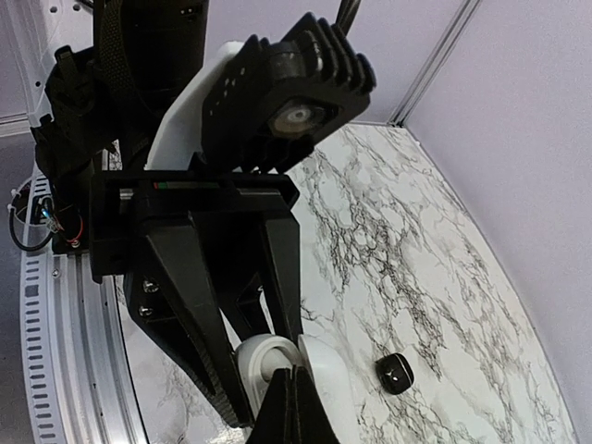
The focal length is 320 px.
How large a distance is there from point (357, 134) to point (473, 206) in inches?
12.93

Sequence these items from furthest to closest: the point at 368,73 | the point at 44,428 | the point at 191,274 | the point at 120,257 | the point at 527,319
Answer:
the point at 527,319 > the point at 44,428 > the point at 120,257 > the point at 191,274 > the point at 368,73

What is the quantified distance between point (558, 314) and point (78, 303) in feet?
2.75

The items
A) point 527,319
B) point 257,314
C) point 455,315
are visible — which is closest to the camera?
point 257,314

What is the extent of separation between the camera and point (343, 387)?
0.314 ft

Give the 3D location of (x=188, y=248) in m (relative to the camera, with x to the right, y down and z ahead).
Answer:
(-0.035, 0.010, 0.108)

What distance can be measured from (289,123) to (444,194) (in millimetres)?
678

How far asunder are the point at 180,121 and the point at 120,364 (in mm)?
296

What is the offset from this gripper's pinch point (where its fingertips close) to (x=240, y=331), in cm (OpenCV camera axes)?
(-2.6, 0.5, 6.1)

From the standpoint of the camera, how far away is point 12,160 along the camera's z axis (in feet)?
1.23

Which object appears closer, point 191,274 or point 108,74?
point 191,274

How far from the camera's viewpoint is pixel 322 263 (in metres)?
0.45

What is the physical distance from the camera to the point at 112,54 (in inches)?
5.05

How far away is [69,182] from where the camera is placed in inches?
12.56

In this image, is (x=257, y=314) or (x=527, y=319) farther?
(x=527, y=319)

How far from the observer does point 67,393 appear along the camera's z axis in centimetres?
24.5

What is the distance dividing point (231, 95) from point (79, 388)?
1.118 ft

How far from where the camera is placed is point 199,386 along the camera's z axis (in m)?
0.11

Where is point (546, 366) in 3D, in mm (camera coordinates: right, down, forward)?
(539, 308, 464)

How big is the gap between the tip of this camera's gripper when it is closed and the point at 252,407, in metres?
0.02

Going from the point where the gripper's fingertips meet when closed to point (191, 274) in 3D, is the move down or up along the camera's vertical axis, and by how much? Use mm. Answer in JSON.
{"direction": "up", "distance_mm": 33}

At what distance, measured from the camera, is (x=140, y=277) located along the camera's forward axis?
4.50 inches

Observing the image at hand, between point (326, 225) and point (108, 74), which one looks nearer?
point (108, 74)

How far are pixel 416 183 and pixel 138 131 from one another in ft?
2.01

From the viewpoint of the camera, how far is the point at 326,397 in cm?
9.0

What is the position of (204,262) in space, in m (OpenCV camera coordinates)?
(-0.030, 0.015, 0.110)

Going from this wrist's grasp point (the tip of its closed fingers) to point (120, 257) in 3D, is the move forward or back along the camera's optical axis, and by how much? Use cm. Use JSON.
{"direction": "forward", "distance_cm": 3.3}
